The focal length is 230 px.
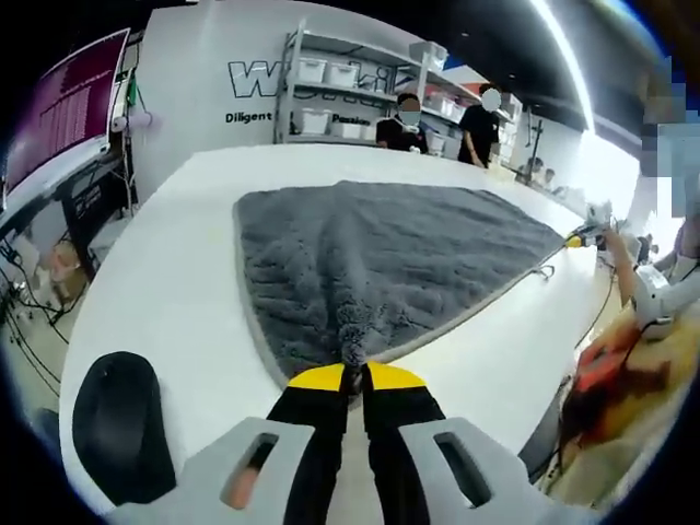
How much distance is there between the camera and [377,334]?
0.14m

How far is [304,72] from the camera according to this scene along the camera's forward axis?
60.78 inches

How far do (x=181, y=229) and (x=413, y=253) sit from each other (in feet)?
0.93

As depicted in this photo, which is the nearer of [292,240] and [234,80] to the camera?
[292,240]

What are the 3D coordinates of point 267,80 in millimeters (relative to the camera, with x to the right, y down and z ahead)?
(-955, -2015, 1838)

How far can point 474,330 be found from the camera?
6.41 inches

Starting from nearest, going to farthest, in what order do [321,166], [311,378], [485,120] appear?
[311,378], [321,166], [485,120]

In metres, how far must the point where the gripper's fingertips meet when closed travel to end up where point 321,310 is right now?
0.04

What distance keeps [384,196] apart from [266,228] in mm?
220

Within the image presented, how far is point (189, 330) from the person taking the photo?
125 millimetres

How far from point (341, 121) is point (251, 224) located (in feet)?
9.54

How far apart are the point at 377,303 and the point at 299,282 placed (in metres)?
0.06

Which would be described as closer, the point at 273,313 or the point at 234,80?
the point at 273,313

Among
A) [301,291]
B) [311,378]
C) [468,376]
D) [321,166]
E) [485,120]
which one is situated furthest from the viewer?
[485,120]

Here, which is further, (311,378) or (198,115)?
(198,115)

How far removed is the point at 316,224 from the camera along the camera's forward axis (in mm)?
264

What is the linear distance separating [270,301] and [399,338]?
0.09 m

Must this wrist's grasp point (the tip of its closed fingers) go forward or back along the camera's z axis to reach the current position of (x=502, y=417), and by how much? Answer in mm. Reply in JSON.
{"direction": "back", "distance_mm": 25}

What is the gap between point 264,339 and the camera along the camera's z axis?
13.4cm

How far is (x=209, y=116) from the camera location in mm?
1751

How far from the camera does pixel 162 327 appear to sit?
0.12 meters

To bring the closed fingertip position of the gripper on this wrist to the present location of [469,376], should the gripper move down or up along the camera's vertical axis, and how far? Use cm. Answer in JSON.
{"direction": "down", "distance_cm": 2.6}

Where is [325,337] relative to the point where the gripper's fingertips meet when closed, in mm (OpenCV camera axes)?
(-15, -4, 15)

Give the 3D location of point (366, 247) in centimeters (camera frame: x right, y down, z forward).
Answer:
(1.3, -1.5, 23.4)

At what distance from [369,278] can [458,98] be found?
4457mm

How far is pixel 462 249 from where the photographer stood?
0.858 feet

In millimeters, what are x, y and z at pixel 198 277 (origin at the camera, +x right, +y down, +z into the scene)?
(-136, 13, 170)
